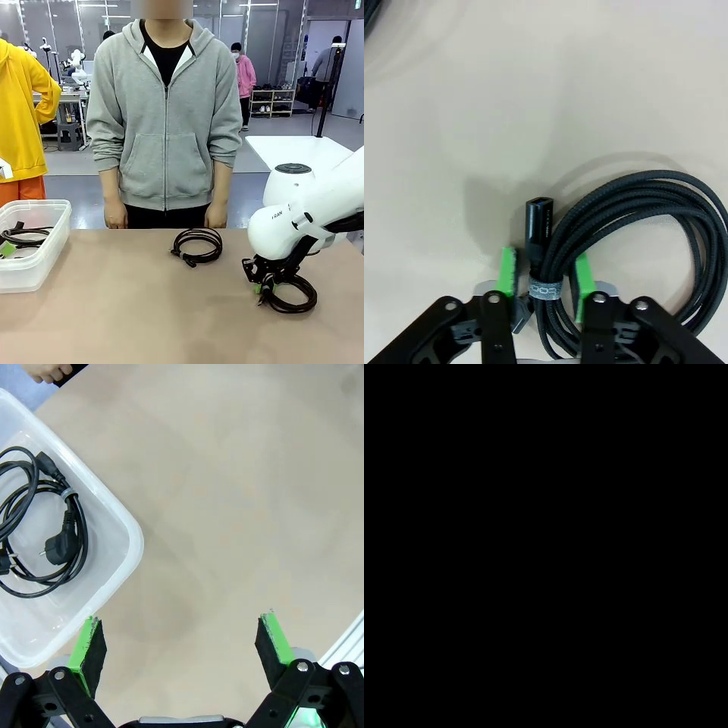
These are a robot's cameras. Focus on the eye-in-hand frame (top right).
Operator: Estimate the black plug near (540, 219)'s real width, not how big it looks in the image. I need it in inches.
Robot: 0.5
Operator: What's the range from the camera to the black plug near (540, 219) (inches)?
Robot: 5.3
